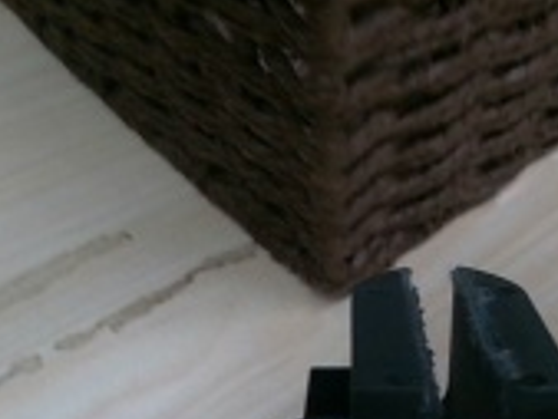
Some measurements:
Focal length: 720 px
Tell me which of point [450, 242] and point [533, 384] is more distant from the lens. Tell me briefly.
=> Point [450, 242], by depth.
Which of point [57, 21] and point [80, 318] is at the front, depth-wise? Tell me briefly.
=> Point [80, 318], I think.
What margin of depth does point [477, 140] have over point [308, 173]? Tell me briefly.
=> It's 26mm deeper.
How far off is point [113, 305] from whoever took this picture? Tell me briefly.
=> Close to 201mm.
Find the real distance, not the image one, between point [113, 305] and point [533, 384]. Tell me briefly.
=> Estimated: 147mm.
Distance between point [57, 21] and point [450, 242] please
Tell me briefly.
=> My estimate is 139mm.
